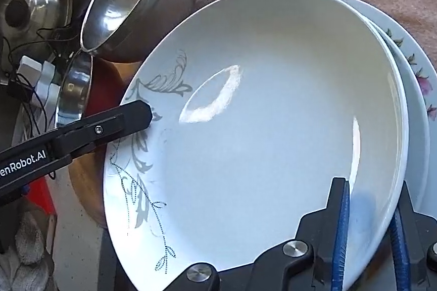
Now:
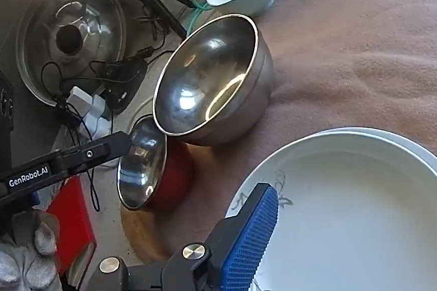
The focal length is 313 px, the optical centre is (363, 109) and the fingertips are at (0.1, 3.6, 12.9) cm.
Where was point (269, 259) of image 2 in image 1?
[163, 161]
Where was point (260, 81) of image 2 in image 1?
out of view
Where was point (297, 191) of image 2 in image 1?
[200, 74]
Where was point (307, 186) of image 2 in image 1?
[213, 66]
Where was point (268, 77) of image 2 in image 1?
out of view
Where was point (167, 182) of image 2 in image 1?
[94, 108]
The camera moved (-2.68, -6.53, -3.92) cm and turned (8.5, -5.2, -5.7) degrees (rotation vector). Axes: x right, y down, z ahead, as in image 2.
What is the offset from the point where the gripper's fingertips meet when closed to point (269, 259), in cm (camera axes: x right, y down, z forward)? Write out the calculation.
In image 1: (163, 161)
Lens distortion: too large to triangulate
Depth by eye ≈ 21.6 cm
Right of the camera ≈ -7.3 cm
Down from the camera ≈ 11.7 cm
Offset = (right, down, depth) − fingertips = (-7.3, 11.7, 21.6) − (0.1, 3.6, 12.9) = (-7.4, 8.1, 8.7) cm
If I closed now, would that point be between the fingertips? no
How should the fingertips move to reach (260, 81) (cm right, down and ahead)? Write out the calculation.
In image 1: out of view, so can't triangulate
Depth by eye ≈ 27.2 cm
Right of the camera ≈ -9.3 cm
Down from the camera ≈ -2.6 cm
Offset = (right, down, depth) − fingertips = (-9.3, -2.6, 27.2) − (0.1, 3.6, 12.9) = (-9.4, -6.2, 14.3) cm
If I closed now, would that point be between the fingertips? no
